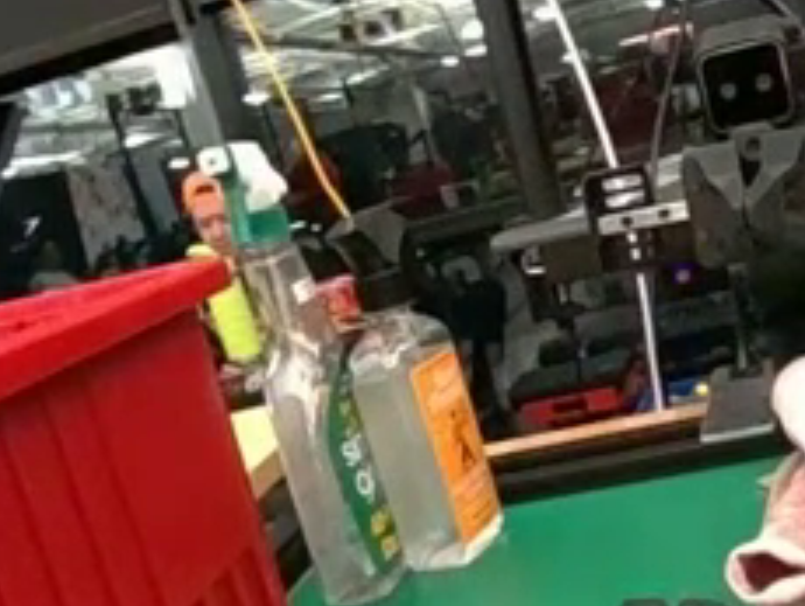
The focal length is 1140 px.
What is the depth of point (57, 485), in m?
0.414
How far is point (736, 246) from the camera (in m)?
0.539
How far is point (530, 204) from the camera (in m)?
1.263
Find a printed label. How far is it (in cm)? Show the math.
Location: (442, 394)
Edges: (430, 358), (484, 528)
Span in pixels = sqrt((484 - 430)^2 + (528 - 358)^2) = 178 px
Actual span: about 11.7 cm
Depth = focal length * actual span / span in pixels = 1140 * 11.7 / 178 = 74.9 cm
